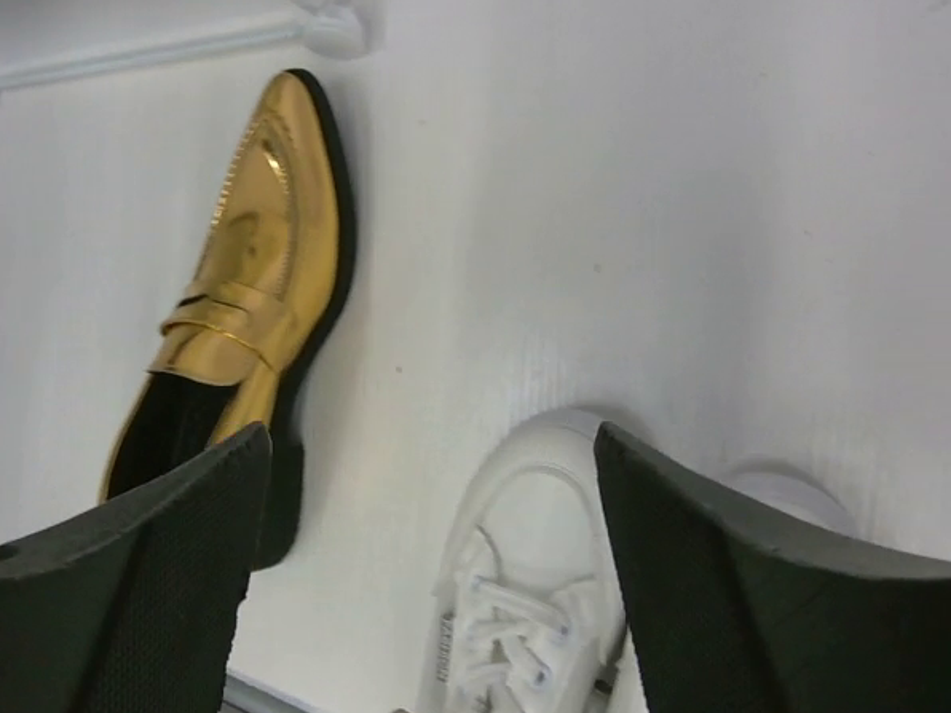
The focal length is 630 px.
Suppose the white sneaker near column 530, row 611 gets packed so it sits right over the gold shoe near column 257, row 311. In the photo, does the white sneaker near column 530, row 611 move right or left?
Left

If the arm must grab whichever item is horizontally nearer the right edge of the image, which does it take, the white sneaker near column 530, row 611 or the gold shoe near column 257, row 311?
The white sneaker

